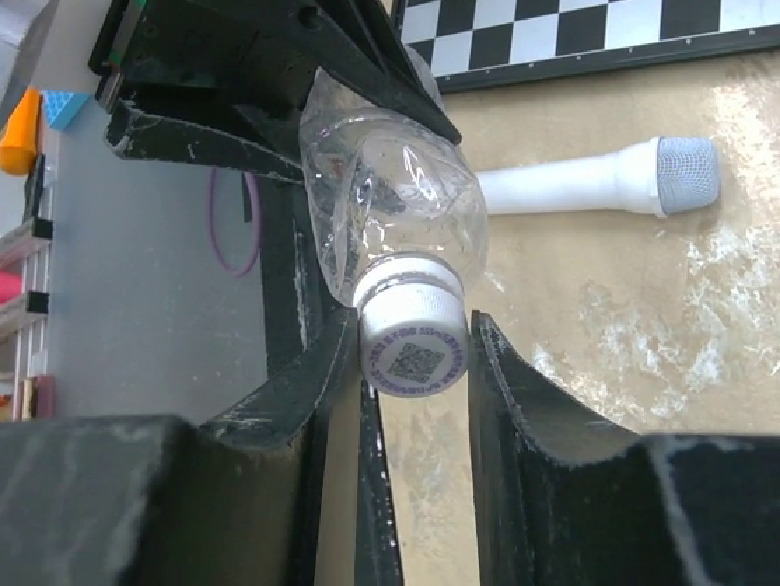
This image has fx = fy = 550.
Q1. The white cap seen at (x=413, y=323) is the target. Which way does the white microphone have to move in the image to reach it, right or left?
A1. left

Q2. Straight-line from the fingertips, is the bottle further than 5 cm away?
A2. nope

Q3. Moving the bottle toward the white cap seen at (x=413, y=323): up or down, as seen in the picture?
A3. down

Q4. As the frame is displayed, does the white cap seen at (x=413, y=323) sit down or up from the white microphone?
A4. down

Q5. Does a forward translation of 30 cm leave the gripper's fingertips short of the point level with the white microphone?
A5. nope

